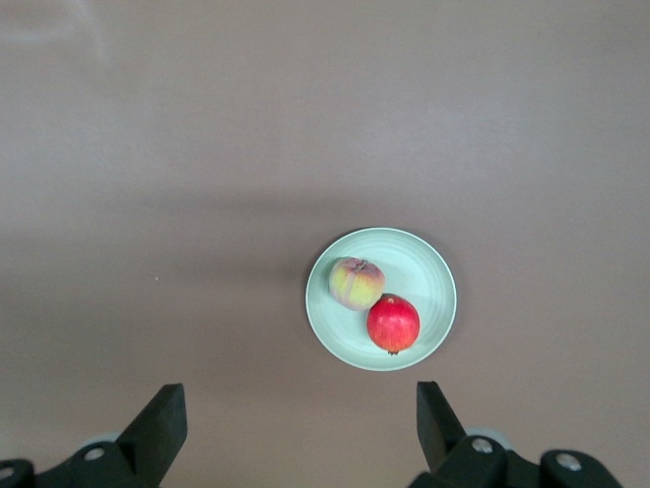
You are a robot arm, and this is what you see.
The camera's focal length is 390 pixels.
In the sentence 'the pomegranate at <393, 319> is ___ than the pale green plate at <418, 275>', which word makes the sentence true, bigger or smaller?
Smaller.
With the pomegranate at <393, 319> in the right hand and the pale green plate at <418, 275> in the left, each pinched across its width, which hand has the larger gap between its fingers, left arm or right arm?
Left arm.
